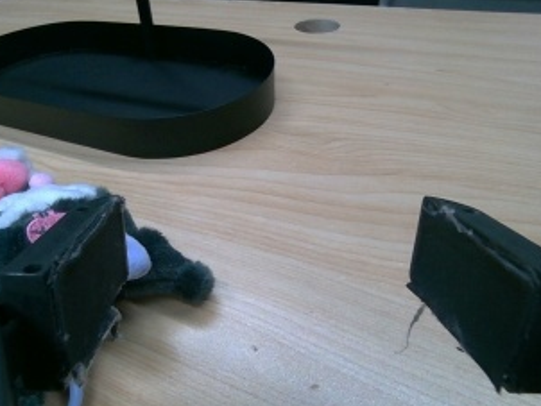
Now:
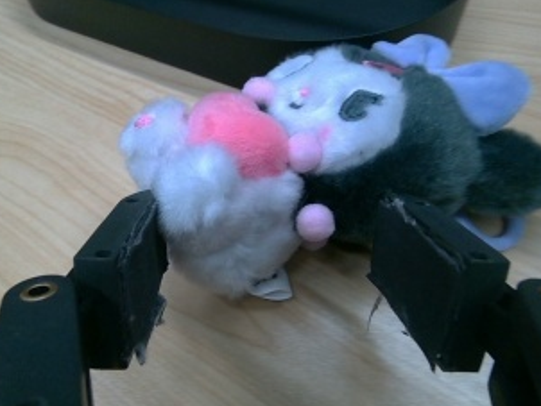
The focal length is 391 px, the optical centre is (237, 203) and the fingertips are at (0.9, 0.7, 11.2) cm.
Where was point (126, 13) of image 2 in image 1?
[39, 108]
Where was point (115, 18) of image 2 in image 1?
[31, 113]
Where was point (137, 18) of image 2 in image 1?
[47, 112]
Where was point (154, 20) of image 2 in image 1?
[60, 112]
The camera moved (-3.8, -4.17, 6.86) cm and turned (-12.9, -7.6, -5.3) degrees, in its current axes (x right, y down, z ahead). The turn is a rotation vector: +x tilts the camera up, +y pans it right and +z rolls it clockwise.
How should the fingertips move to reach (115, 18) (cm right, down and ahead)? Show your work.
Same point in image 1: (31, 113)
Lens distortion: small
With the camera's turn undone = (31, 113) rotated by (12.9, 7.6, 5.3) degrees = (92, 5)
Shift in x = 92 - 115 = -23 px
Pixels from centre = 92 - 237 = -145 px
Depth = (focal length · move right - pixels from centre · move ahead) / shift = (391 · (-3.8) - (-145) · 6.86) / (-23) = (-1485.8 - (-994.7)) / (-23) = -491.1 / (-23) = 21.4 cm
Right of the camera ≈ -6.8 cm
Down from the camera ≈ -10.3 cm
From the fingertips = (right, down, depth) - fingertips = (-6.8, -10.3, 21.4) - (0.9, 0.7, 11.2) = (-7.7, -11.0, 10.2) cm
Would the fingertips close on that exact spot? no
